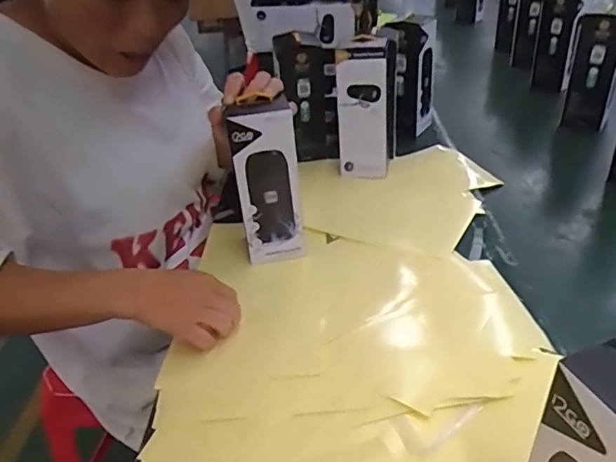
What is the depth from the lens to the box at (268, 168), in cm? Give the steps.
Opposite edges: (256, 101), (282, 259)
Physical span across the view ≈ 19.4 cm
Span in pixels = √((282 − 256)² + (259 − 101)²) = 160 px
Focal length ≈ 520 px
Distance from the camera = focal length × physical span / span in pixels = 520 × 19.4 / 160 = 63.0 cm
